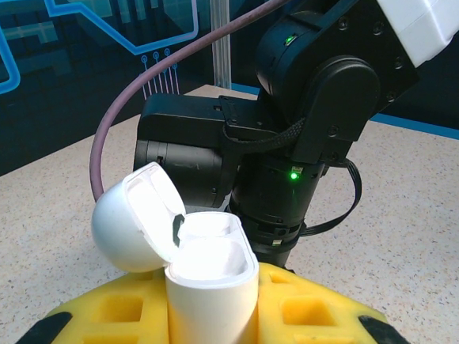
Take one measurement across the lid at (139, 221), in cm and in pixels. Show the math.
True span ≈ 2.0 cm
Edges: (115, 185), (168, 264)
Apparent span = √((168 - 115)² + (264 - 185)²) = 95 px
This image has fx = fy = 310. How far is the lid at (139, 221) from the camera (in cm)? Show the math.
Depth = focal length · true span / apparent span = 310 · 2.0 / 95 = 6.5 cm
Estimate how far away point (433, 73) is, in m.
0.600
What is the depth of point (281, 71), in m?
0.156
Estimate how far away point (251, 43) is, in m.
0.843
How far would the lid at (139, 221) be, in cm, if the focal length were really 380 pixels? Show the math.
Depth = focal length · true span / apparent span = 380 · 2.0 / 95 = 8.0 cm
